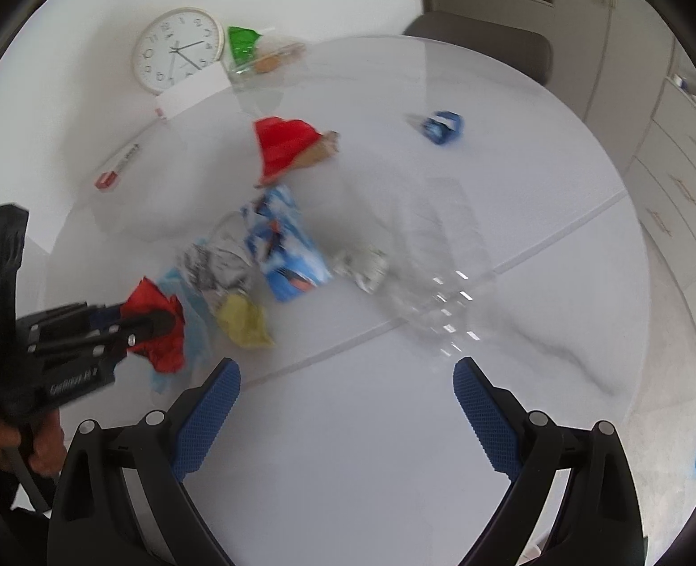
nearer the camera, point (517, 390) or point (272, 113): Point (517, 390).
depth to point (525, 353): 6.7 inches.
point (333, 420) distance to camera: 6.8 inches.
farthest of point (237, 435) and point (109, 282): Point (109, 282).
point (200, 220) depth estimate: 11.2 inches.
